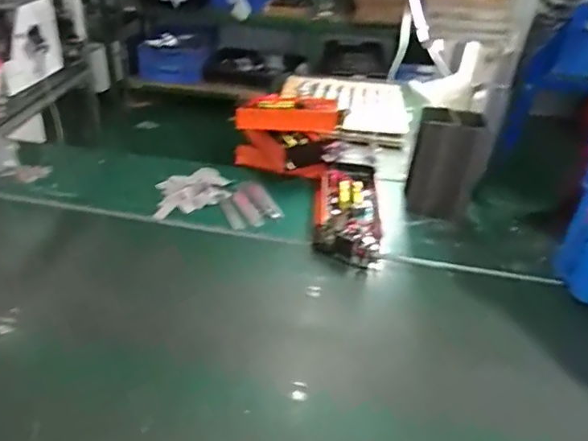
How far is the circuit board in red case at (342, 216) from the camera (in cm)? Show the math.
Endpoints: (351, 163), (351, 265)
Actual span ≈ 24.1 cm
Apparent span = 265 - 163 = 102 px
Focal length ≈ 500 px
Depth = focal length · actual span / apparent span = 500 · 24.1 / 102 = 118.1 cm
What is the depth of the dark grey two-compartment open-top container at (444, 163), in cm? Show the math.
Endpoints: (456, 110), (431, 218)
Actual span ≈ 26.1 cm
Apparent span = √((456 - 431)² + (218 - 110)²) = 111 px
Depth = focal length · actual span / apparent span = 500 · 26.1 / 111 = 117.6 cm
